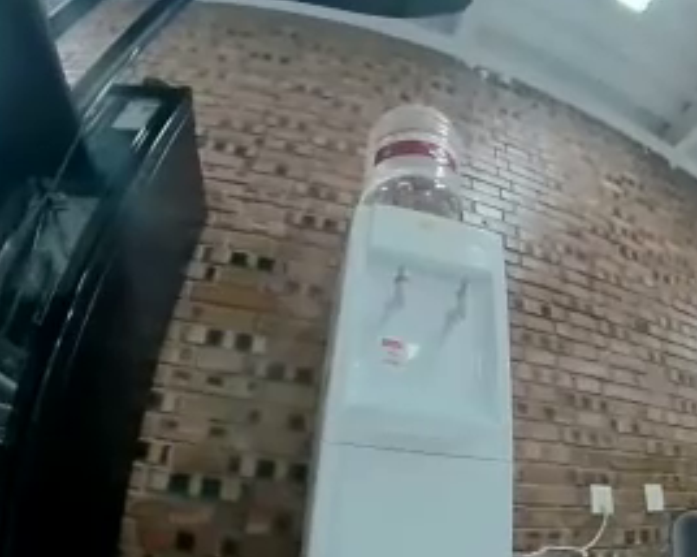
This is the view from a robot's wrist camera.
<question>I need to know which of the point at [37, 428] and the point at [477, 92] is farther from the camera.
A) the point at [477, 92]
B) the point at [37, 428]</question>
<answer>A</answer>
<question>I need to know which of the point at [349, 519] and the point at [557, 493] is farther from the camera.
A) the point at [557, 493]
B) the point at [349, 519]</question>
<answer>A</answer>
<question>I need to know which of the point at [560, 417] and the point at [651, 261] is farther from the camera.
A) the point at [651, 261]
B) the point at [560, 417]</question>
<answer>A</answer>
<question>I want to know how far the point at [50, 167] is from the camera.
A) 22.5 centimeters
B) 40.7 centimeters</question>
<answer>B</answer>
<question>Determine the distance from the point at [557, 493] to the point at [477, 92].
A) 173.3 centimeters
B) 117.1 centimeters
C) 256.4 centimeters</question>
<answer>A</answer>
